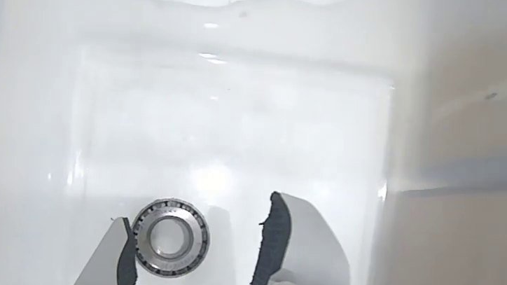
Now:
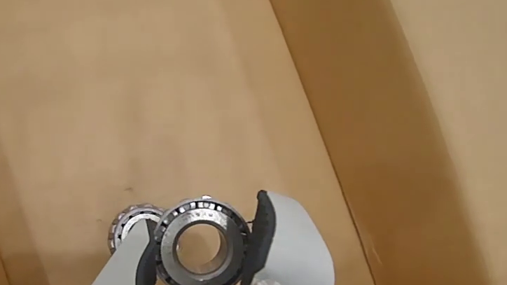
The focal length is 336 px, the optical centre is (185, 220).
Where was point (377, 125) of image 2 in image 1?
out of view
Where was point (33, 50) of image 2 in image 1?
out of view
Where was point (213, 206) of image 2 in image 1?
moved
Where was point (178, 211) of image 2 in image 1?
moved
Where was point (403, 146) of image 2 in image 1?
out of view
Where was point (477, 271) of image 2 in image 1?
out of view
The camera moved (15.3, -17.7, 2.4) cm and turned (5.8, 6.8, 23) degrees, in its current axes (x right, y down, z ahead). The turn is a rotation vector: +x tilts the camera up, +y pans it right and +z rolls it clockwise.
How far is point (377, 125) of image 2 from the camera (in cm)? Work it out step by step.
In image 1: out of view, so can't triangulate
Depth ≈ 16.9 cm
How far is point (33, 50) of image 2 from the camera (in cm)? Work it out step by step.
In image 1: out of view, so can't triangulate
Depth ≈ 18.3 cm
